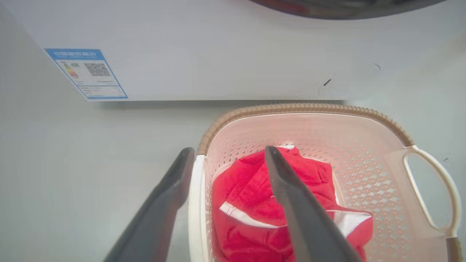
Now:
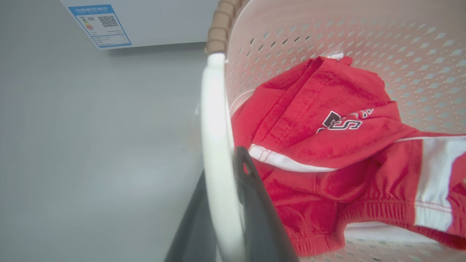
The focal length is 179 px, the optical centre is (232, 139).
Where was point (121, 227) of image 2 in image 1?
out of view
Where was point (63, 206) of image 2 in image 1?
out of view
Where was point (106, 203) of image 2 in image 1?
out of view
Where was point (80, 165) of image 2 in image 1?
out of view
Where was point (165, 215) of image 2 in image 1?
out of view
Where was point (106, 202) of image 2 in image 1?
out of view
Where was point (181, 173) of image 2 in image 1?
out of view
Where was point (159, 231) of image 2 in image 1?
out of view
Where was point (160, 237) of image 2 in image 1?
out of view
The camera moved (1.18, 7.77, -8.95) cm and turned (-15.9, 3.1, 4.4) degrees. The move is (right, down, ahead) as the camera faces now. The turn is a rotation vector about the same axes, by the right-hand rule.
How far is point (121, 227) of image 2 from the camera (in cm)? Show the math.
In image 1: out of view, so can't triangulate
Estimated depth ≈ 33.9 cm
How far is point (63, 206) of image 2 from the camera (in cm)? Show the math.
In image 1: out of view, so can't triangulate
Estimated depth ≈ 32.5 cm
